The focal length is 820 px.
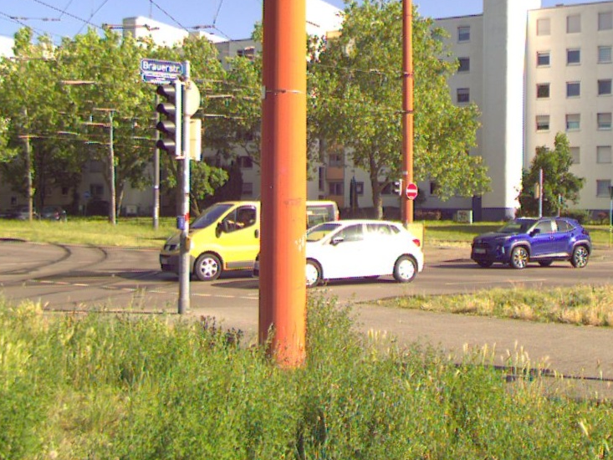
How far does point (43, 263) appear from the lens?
80.6 feet

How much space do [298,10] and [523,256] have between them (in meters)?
18.7

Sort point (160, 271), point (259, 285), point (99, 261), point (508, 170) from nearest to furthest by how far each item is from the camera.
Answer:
point (259, 285) < point (160, 271) < point (99, 261) < point (508, 170)

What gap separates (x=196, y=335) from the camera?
864 cm

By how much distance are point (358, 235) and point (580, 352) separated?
1011 centimetres

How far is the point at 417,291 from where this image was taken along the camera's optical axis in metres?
14.3

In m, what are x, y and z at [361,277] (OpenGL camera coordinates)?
(1.27, -1.02, -18.73)

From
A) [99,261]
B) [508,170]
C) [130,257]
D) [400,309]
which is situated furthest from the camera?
[508,170]

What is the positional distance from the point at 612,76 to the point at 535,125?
7.58m

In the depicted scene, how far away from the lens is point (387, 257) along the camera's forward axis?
1900cm

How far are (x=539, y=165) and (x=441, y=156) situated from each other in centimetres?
814

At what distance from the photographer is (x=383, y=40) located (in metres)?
57.1

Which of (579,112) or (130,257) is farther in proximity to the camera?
(579,112)

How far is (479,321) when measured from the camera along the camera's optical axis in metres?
11.2

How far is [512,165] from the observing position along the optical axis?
232 feet

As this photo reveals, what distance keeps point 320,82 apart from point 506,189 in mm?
23595

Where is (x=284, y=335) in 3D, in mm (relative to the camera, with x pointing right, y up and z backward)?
(-192, -922, -7576)

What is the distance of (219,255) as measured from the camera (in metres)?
20.8

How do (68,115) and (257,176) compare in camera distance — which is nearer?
(257,176)

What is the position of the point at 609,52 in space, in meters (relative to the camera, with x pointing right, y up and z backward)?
(25.91, 14.62, -69.27)

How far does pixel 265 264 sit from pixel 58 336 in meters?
2.19

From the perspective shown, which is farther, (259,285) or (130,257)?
(130,257)

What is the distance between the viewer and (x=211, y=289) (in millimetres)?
16278
